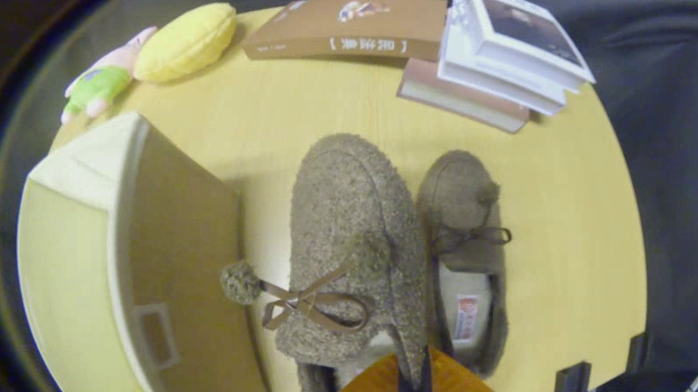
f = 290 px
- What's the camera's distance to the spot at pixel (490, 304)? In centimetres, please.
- That's 21.0 centimetres.
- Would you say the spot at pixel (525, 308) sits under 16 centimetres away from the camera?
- No
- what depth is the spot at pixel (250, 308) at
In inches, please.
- I'd say 10.1 inches.
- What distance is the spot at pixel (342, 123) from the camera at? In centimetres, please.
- Somewhere near 32.7 centimetres.
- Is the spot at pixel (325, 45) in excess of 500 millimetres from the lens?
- No
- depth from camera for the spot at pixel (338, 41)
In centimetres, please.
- Approximately 31.9 centimetres.
